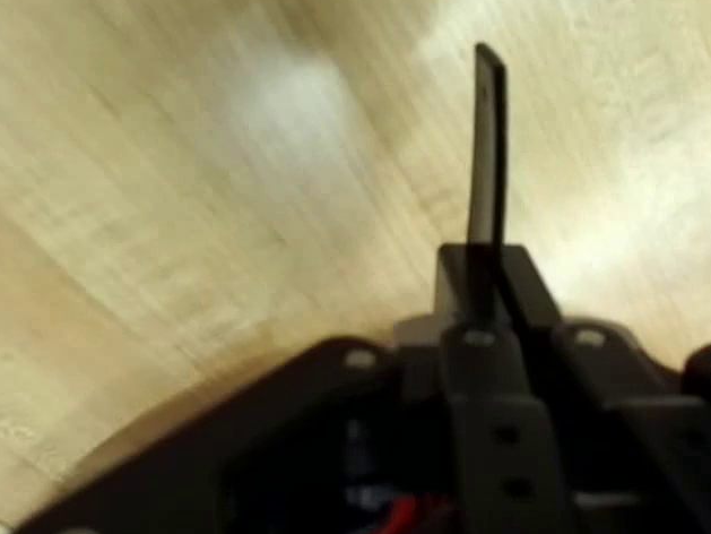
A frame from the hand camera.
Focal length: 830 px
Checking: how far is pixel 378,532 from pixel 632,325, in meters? 0.152 m
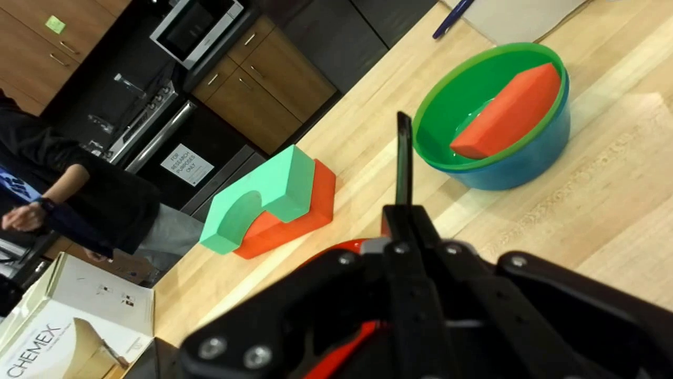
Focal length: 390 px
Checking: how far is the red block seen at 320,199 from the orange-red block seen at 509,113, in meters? 0.224 m
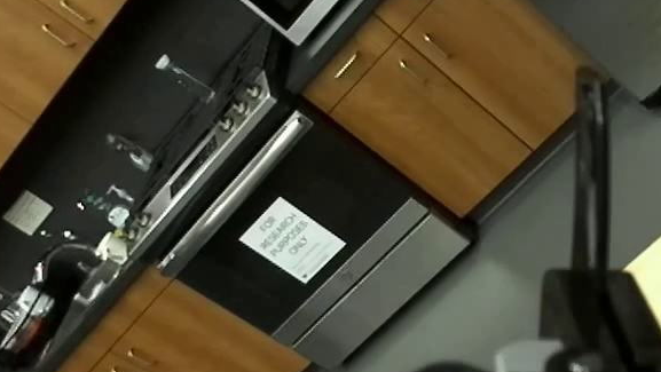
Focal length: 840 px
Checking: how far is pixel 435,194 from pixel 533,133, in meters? 0.391 m
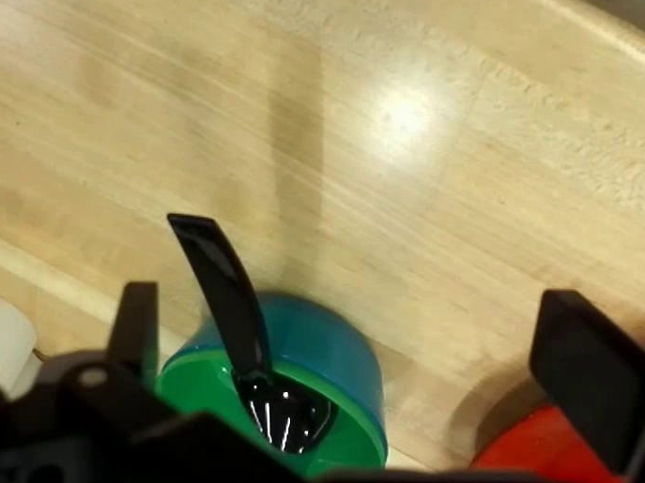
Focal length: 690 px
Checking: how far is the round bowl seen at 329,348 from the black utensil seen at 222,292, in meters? 0.094 m
